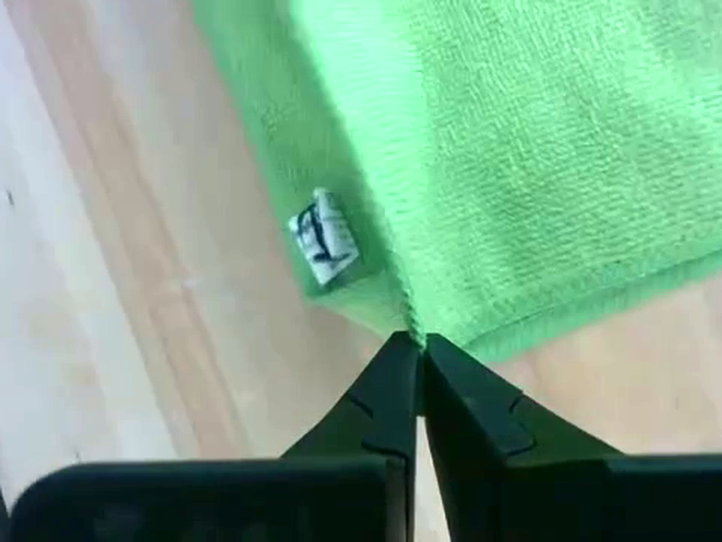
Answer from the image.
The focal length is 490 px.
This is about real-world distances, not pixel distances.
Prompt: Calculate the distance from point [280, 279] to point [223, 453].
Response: 58 millimetres

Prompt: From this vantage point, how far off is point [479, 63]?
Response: 133 millimetres

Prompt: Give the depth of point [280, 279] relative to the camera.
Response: 153 millimetres

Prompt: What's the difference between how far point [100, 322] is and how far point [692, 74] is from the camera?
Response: 48 millimetres

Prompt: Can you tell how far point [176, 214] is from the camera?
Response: 162 millimetres

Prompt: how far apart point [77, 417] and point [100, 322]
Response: 34 millimetres

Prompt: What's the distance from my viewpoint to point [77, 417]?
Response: 170 millimetres

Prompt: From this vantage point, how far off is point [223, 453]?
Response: 156 millimetres

